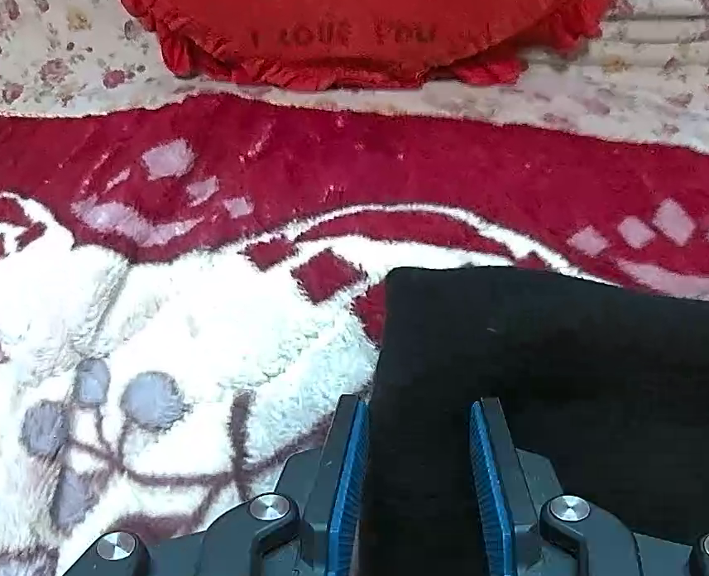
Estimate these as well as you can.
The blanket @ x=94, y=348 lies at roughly 0.19m from the camera.
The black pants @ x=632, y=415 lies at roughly 0.13m from the camera.
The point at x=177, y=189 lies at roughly 0.24m from the camera.
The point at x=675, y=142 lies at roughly 0.31m from the camera.
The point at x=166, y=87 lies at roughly 0.39m from the camera.
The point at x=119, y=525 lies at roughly 0.15m from the camera.
